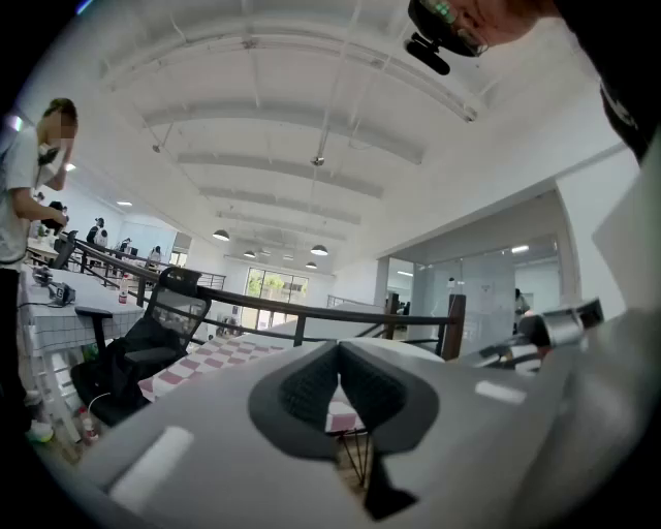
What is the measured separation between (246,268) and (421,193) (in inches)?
244.76

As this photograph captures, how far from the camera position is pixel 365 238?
4.491 m

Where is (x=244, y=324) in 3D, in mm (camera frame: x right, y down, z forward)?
(-3497, 2353, 5428)

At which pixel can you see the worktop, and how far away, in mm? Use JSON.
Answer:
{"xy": [201, 363], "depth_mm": 493}

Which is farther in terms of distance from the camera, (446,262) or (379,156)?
(446,262)

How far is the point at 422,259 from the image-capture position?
3958 millimetres

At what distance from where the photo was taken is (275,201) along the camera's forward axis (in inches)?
169.38

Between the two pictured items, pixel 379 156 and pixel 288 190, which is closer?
pixel 379 156

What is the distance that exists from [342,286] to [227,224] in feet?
16.640

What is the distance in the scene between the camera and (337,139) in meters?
2.199

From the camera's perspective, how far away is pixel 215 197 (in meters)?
4.080

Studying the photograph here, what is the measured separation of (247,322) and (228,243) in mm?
3330

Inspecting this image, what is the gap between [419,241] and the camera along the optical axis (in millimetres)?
2410

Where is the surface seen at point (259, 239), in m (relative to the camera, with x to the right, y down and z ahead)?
(-2.993, -1.057, 5.957)

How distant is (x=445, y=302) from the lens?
11.583 feet

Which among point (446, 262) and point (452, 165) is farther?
point (446, 262)

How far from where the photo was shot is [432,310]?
12.757 feet

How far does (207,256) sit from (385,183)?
6.458 m
